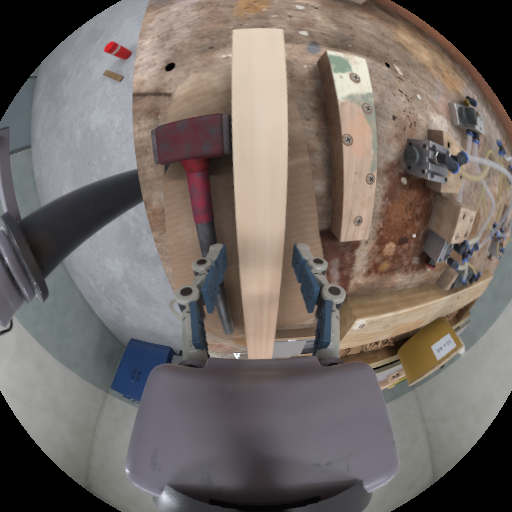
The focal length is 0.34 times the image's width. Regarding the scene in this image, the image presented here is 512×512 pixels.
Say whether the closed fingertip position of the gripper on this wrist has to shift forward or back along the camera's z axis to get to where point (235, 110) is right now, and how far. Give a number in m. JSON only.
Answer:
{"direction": "back", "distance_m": 0.057}

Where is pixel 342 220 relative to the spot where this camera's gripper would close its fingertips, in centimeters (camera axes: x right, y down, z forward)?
(8.1, -4.1, 1.3)

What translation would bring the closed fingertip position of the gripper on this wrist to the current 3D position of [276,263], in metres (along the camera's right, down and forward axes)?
(0.014, -0.001, 0.001)

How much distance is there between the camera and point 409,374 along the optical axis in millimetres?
250

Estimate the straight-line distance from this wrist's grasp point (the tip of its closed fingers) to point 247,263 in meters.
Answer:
0.010

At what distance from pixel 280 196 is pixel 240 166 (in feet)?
0.111

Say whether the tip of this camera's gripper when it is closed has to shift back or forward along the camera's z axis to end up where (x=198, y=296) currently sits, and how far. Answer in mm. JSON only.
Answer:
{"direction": "back", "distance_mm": 47}

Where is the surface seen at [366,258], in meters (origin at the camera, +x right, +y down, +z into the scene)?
(0.156, 0.004, 0.213)

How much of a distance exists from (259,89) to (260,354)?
0.940 feet

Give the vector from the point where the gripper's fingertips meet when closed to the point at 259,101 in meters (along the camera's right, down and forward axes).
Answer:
(-0.001, -0.104, -0.060)

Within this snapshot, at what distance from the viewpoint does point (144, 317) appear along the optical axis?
161.1 centimetres

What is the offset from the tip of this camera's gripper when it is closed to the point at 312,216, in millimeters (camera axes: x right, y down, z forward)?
(58, -49, 38)

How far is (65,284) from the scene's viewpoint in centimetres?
122.3

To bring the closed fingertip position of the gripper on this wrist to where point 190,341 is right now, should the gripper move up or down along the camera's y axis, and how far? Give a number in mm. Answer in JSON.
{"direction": "down", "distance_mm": 31}

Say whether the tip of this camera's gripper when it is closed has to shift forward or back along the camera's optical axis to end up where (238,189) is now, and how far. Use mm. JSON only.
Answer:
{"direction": "back", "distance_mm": 29}

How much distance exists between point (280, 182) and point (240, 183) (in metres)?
0.027

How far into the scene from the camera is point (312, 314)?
271mm

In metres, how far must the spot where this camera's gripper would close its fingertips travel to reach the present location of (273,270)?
0.013

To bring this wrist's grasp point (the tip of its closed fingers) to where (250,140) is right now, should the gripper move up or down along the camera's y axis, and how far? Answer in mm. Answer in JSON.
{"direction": "up", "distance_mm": 80}

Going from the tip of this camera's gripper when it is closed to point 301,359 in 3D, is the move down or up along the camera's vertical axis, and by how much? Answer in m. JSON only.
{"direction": "down", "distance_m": 0.028}
